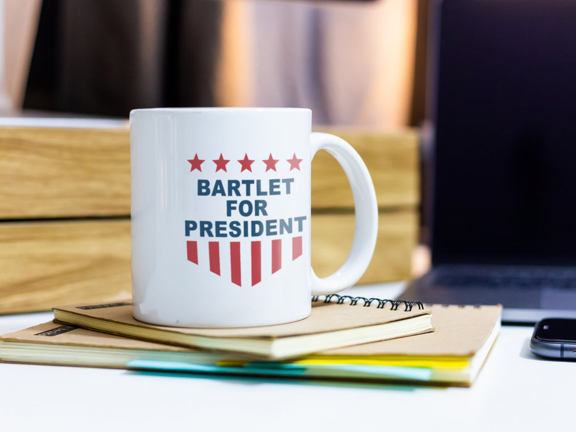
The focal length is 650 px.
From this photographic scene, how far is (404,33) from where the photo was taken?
46.3 inches

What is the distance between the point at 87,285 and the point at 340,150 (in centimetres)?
30

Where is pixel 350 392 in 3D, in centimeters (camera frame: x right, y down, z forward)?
(3, 10, 36)

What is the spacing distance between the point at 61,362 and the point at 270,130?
7.7 inches

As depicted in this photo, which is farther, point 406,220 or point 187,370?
point 406,220

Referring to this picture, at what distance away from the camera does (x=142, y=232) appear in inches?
16.4

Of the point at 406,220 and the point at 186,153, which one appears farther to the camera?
the point at 406,220

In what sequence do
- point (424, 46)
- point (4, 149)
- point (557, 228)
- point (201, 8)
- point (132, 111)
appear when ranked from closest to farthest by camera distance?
point (132, 111) < point (4, 149) < point (557, 228) < point (201, 8) < point (424, 46)

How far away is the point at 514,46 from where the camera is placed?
72 centimetres

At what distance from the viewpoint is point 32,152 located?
585 millimetres

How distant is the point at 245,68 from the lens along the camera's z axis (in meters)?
1.02

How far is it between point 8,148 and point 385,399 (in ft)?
1.33

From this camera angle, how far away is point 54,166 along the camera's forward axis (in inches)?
23.5

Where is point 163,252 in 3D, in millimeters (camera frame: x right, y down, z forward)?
(-77, 22, 404)

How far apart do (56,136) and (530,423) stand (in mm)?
461

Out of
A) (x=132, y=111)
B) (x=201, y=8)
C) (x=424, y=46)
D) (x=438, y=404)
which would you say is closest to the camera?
(x=438, y=404)

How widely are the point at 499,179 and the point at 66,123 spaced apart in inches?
18.2

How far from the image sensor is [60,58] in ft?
3.14

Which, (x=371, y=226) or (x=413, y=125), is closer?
(x=371, y=226)

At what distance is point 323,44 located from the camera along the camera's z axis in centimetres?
110

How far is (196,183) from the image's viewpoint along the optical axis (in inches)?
15.5

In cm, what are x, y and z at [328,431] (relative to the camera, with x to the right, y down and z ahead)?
(2, 10, 31)

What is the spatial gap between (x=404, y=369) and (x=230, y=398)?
98 mm
